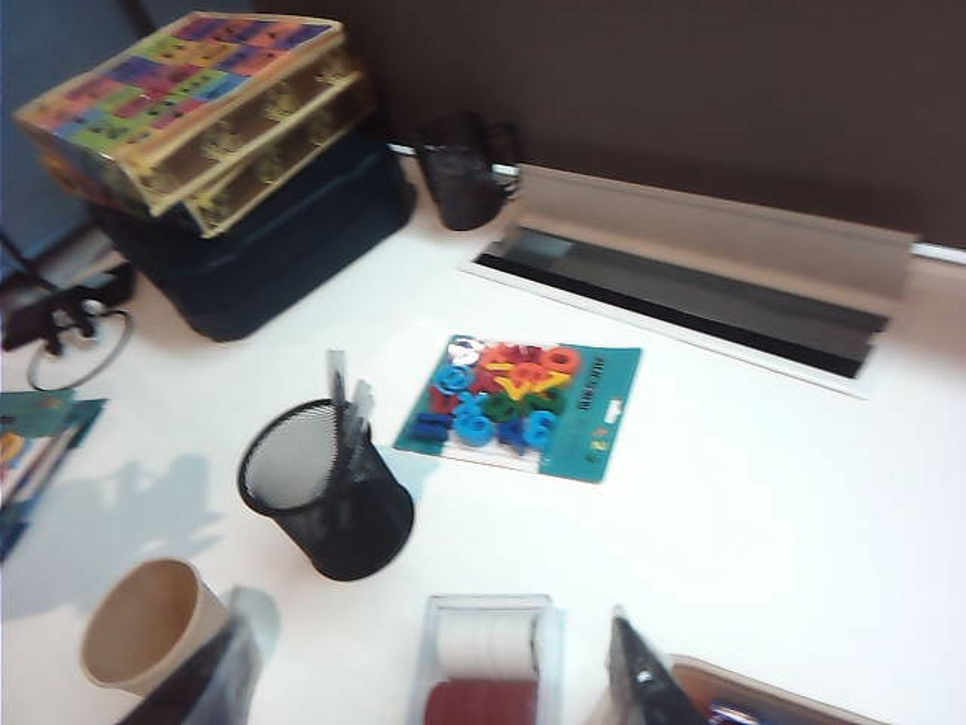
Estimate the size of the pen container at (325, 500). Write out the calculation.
Physical size ≈ 12.7 cm
Edges: (263, 429), (396, 553)
Size in the image = √((396 − 263)² + (553 − 429)²) = 182 px
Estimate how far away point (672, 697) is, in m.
0.080
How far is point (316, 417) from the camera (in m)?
0.478
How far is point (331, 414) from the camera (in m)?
0.478
